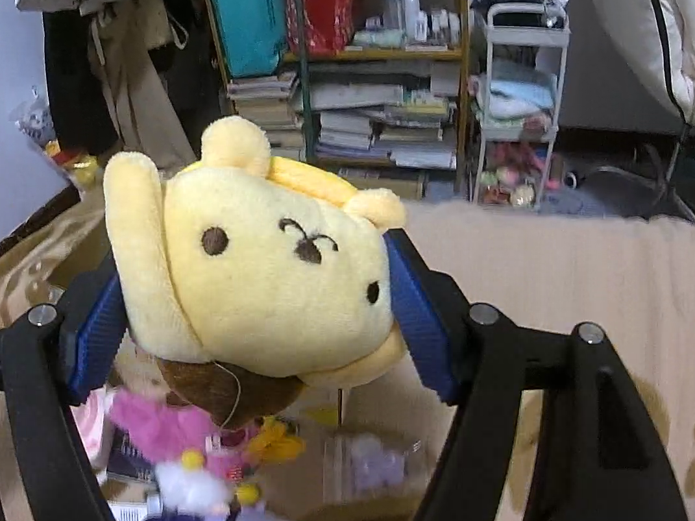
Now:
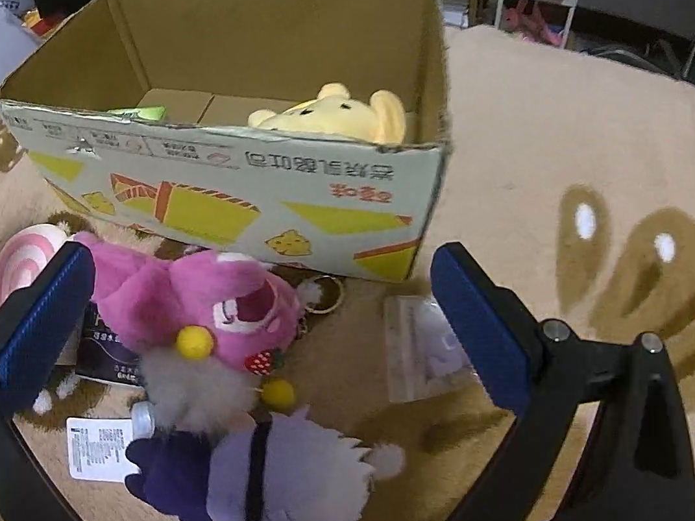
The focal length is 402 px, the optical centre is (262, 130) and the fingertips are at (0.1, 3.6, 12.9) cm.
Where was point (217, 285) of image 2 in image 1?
[208, 426]
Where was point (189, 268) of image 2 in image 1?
[191, 414]
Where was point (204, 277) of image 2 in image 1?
[200, 420]
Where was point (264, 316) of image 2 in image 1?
[239, 443]
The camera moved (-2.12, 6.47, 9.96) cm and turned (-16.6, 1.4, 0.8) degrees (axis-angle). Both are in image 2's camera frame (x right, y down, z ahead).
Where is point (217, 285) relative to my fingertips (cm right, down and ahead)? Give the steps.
Same point in image 1: (208, 426)
Lens distortion: too large to triangulate
Depth by eye ≈ 16.1 cm
Right of the camera ≈ -1.9 cm
Down from the camera ≈ 6.6 cm
Offset = (right, down, depth) - fingertips = (-1.9, 6.6, 16.1) - (0.1, 3.6, 12.9) = (-2.0, 3.0, 3.2) cm
Between the fingers? no
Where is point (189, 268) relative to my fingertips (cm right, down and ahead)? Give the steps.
Same point in image 1: (191, 414)
Lens distortion: too large to triangulate
Depth by eye ≈ 16.5 cm
Right of the camera ≈ -3.2 cm
Down from the camera ≈ 6.0 cm
Offset = (right, down, depth) - fingertips = (-3.2, 6.0, 16.5) - (0.1, 3.6, 12.9) = (-3.3, 2.4, 3.6) cm
Between the fingers? no
